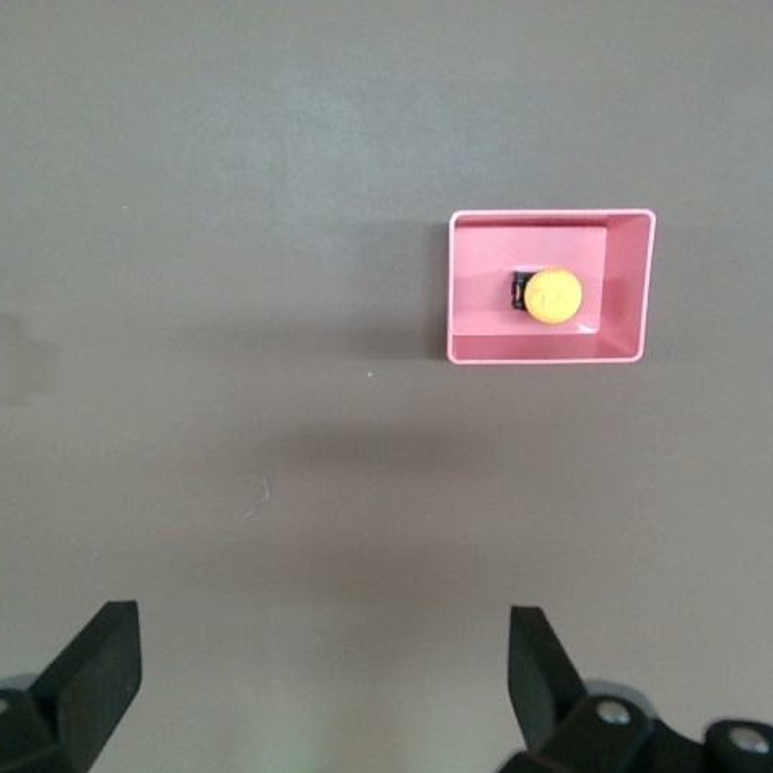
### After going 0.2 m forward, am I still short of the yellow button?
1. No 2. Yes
2

